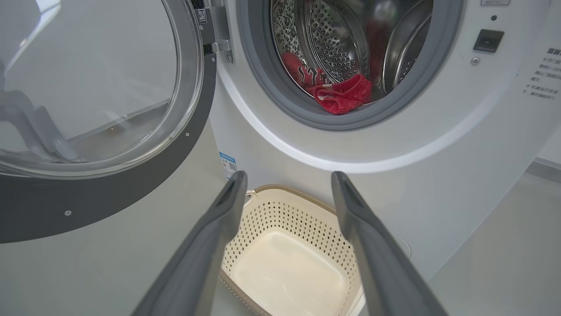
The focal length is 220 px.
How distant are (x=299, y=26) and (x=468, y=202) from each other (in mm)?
591

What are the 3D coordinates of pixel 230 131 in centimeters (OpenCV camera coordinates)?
(-11.5, -5.9, 51.0)

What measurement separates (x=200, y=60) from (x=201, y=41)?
0.03 m

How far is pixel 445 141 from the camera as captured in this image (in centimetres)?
27.3

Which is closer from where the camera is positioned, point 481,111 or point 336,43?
point 481,111

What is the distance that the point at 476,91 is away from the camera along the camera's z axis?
0.772ft

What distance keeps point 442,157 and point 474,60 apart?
11.7cm

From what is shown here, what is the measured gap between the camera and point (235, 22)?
0.37 metres

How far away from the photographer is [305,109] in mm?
393

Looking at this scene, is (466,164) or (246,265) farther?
(246,265)

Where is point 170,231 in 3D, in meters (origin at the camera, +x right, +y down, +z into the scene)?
(-0.281, 0.193, 0.554)

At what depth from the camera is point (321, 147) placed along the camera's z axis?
40.8 centimetres

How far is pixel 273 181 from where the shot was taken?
522 mm

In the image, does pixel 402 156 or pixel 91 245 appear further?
pixel 91 245

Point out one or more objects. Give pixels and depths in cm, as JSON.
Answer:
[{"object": "drum", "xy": [332, 48], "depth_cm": 63.6}, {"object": "basket", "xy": [280, 211], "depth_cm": 51.3}, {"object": "clothes", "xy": [341, 97], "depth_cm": 40.3}]

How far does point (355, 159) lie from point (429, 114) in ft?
0.43

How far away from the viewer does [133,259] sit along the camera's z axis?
49.2 cm

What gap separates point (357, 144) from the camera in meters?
0.36
